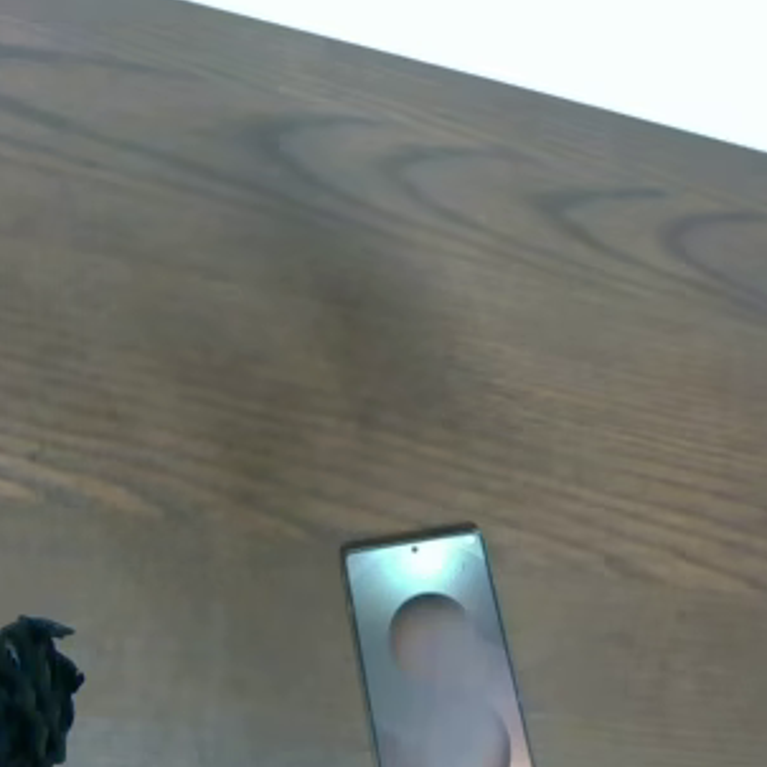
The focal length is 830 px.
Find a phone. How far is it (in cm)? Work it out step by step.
Pixel: (427, 628)
Edges: (370, 711), (515, 685)
Size in pixels = sqrt((515 - 370)**2 + (711 - 685)**2) = 147 px
True size ~ 7.6 cm
Depth = focal length * true size / size in pixels = 830 * 7.6 / 147 = 42.9 cm
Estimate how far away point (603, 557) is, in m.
0.47
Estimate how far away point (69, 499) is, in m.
0.41
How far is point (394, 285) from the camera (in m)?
0.51
